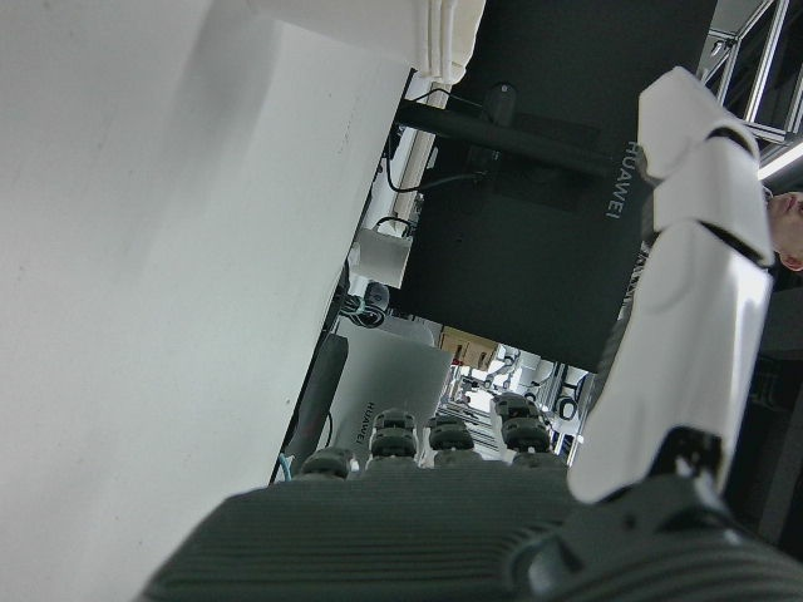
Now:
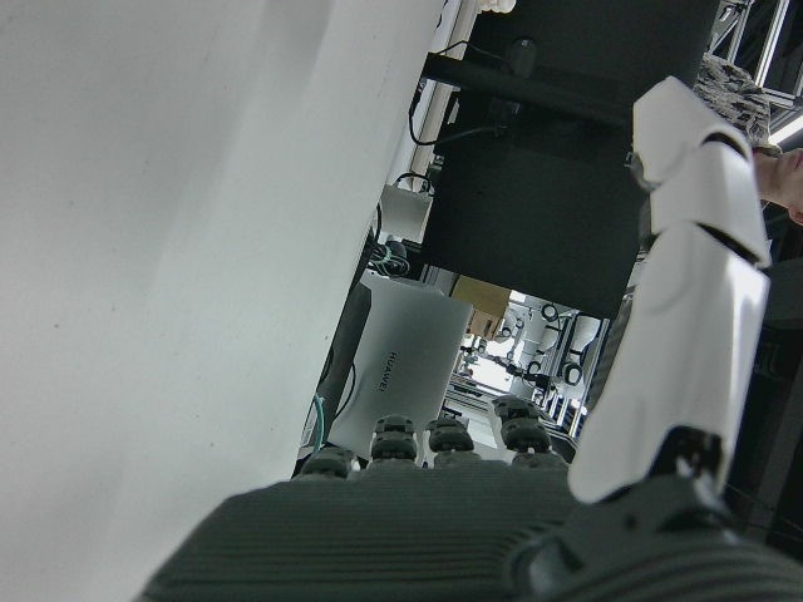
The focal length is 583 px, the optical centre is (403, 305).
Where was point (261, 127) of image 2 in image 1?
[189, 205]
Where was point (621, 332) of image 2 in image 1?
on the gripper
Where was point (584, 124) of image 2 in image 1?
[565, 172]
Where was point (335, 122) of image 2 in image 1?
[288, 186]
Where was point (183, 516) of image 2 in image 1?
out of view
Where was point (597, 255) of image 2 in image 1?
[580, 306]
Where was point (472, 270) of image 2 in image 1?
[453, 319]
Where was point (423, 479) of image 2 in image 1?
on the gripper
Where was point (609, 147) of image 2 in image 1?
[590, 195]
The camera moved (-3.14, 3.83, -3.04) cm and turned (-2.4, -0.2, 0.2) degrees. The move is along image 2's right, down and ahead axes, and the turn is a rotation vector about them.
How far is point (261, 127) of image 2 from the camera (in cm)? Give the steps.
In image 1: (189, 205)
Lens distortion: small
With the camera's turn undone = (189, 205) rotated by (2.4, 0.2, -0.2) degrees = (189, 181)
Shift in x = 189 - 261 = -72 px
Pixels from centre = 189 - 403 = -214 px
Depth = (focal length * move right - pixels from centre * move ahead) / shift = (583 * (-3.14) - (-214) * (-3.04)) / (-72) = (-1830.62 - 650.56) / (-72) = -2481.18 / (-72) = 34.5 cm
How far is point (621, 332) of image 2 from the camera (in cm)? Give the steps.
In image 1: it moves with the camera, so can't triangulate
Depth by eye ~ 9.0 cm
